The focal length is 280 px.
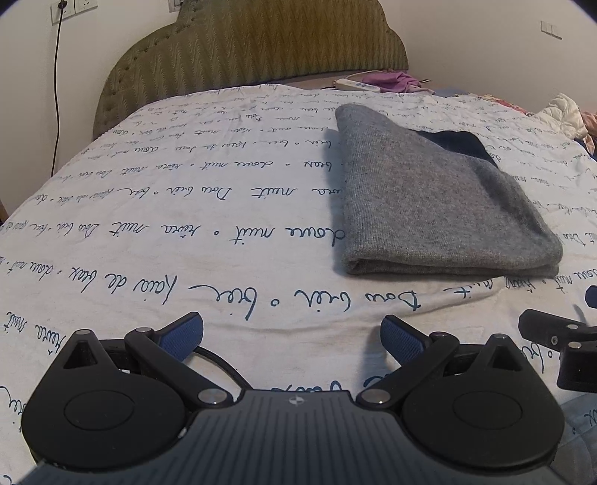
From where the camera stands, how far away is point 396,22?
142.4 centimetres

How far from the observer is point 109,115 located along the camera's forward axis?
2.289 feet

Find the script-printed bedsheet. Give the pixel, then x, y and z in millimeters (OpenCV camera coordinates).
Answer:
(187, 224), at (-96, -23, 236)

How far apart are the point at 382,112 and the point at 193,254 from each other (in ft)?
1.603

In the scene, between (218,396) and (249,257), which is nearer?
(218,396)

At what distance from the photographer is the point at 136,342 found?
0.253 ft

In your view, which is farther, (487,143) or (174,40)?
(174,40)

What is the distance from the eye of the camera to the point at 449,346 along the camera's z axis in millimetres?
80

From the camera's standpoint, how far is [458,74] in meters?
1.450

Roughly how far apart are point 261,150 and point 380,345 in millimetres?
297

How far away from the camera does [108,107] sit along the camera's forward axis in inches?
26.79

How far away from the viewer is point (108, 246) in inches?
8.56

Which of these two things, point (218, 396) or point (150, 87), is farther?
point (150, 87)

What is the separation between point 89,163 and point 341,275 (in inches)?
18.51

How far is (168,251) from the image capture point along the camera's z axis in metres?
0.210

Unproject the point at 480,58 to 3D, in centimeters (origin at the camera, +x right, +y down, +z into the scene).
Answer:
(129.2, -133.1, 124.0)

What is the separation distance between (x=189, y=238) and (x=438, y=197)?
0.712ft

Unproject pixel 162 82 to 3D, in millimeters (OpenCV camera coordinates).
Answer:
(-464, -590, 766)
